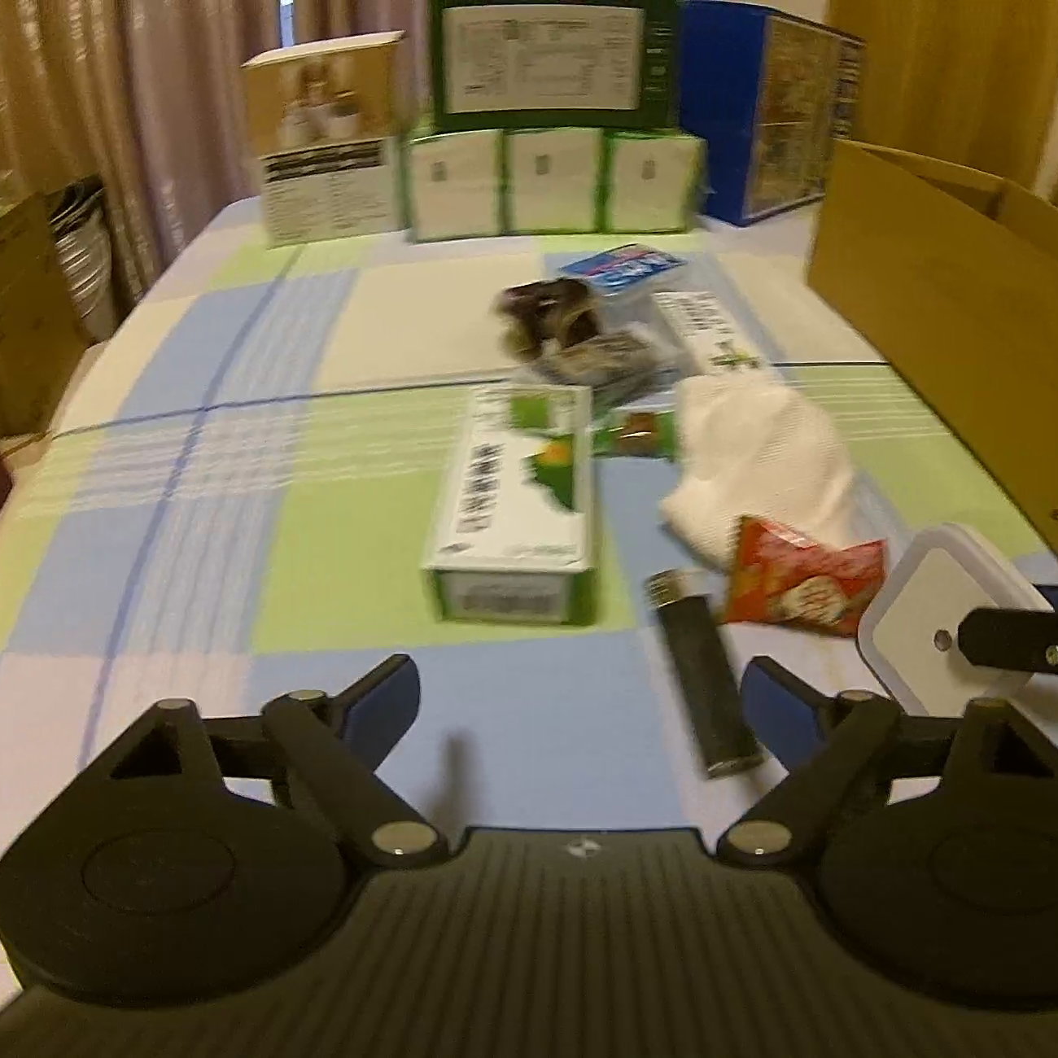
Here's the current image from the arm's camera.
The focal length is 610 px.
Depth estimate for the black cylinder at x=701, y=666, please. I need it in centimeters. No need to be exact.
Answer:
About 21 centimeters from the camera.
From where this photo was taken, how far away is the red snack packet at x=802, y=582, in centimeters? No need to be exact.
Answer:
Estimated at 22 centimeters.
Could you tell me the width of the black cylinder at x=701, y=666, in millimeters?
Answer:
Around 21 millimeters across.
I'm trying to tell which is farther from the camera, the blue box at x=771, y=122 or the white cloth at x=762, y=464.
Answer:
The blue box is the more distant one.
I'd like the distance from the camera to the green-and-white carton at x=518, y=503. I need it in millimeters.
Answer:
I'd say 228 millimeters.
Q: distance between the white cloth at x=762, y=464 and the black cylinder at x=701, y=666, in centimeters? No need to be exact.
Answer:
About 9 centimeters.
